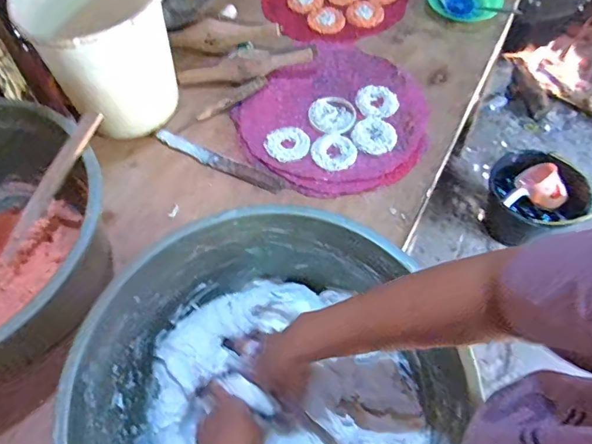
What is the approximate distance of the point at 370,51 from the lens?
941mm

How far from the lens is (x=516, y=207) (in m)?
1.662

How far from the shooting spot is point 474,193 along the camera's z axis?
6.165 feet

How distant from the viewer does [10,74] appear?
72.5 centimetres

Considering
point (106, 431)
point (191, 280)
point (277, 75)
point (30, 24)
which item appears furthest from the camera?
point (277, 75)

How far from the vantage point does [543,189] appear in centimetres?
163.1

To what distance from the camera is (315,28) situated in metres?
1.007

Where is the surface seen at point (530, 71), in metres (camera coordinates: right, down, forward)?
(1.040, -0.676, 2.060)

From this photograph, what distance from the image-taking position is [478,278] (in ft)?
1.288

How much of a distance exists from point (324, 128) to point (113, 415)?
1.895 ft

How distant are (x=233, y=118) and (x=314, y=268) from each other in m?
0.381

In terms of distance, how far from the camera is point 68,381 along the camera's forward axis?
1.497 ft

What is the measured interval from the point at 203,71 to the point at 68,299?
497 millimetres

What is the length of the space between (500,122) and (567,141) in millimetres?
281

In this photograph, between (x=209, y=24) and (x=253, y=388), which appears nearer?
(x=253, y=388)

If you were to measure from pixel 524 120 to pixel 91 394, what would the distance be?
83.08 inches

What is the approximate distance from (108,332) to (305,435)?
10.47 inches

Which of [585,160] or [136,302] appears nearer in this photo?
[136,302]

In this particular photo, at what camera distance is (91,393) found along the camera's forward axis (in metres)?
0.487

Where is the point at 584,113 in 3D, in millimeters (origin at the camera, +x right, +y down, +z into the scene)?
(1274, -489, 2074)

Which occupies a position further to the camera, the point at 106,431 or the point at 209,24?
the point at 209,24

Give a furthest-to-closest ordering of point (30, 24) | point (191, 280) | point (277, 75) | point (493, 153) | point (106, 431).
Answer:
point (493, 153) → point (277, 75) → point (30, 24) → point (191, 280) → point (106, 431)

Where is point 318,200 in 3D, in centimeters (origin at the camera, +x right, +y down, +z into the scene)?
(3.7, -3.9, 78.2)
